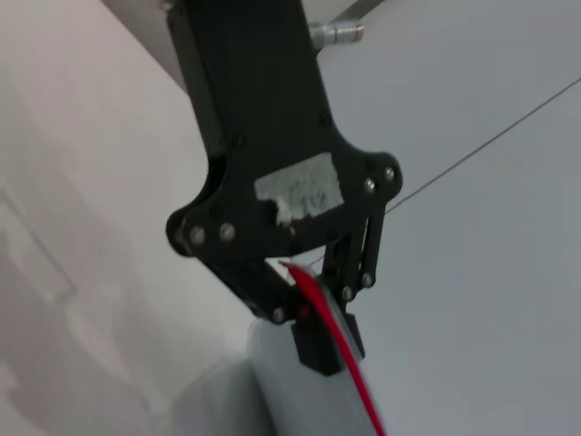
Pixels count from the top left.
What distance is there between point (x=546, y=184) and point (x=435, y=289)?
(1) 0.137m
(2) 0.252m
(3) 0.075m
(1)
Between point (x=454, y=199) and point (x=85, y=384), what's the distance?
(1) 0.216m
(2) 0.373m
(2)
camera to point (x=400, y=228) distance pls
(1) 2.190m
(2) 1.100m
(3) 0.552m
(3)
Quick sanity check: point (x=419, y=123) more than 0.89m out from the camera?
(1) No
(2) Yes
(1)
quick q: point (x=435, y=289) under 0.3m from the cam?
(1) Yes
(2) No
(2)
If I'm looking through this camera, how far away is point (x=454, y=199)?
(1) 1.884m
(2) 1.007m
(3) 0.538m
(3)
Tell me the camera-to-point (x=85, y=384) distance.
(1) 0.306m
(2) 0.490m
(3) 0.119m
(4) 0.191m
(1)
